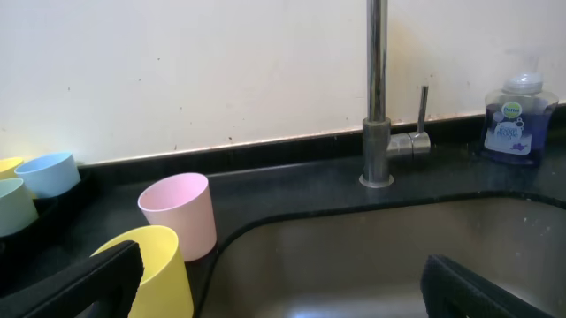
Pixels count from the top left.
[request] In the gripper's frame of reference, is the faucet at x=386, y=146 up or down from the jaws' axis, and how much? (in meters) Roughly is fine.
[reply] Down: 0.09 meters.
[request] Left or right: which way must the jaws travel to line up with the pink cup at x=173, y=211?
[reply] Left.
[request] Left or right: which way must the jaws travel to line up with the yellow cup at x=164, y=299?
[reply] Left.
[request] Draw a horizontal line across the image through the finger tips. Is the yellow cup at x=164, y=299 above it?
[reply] No.
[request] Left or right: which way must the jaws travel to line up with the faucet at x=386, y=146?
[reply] Right.
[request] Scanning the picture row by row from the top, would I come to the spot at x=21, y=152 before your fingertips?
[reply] Yes.
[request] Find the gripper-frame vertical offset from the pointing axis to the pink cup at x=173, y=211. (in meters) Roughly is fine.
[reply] Down: 0.11 meters.
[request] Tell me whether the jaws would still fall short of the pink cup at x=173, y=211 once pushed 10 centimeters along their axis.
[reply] Yes.
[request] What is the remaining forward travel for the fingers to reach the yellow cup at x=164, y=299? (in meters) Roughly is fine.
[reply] 0.08 meters.
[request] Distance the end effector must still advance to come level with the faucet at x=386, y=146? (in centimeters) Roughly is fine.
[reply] 29 centimeters.
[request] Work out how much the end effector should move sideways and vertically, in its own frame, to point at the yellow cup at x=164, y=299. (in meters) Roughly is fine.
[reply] Left: 0.09 meters; down: 0.12 meters.
